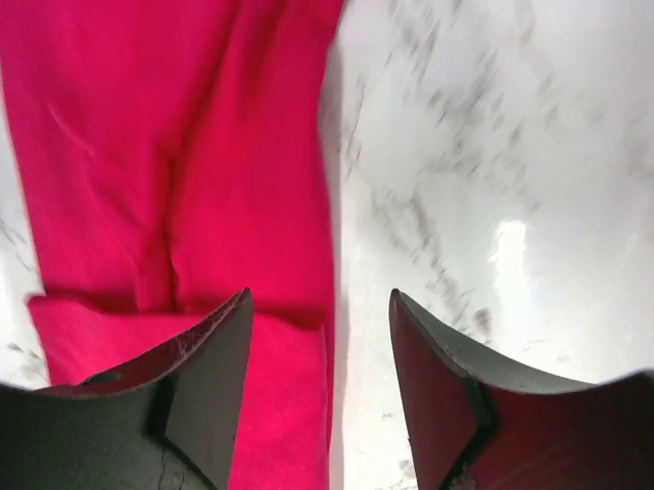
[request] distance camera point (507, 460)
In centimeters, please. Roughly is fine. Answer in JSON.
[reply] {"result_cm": 6}
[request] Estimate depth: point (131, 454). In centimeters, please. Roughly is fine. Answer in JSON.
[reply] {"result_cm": 6}
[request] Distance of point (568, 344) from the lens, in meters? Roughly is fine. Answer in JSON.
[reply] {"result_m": 0.20}
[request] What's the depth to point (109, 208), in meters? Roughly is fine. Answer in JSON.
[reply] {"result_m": 0.22}
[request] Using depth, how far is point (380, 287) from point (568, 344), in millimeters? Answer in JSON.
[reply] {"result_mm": 96}
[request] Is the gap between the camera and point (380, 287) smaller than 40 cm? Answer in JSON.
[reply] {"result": true}
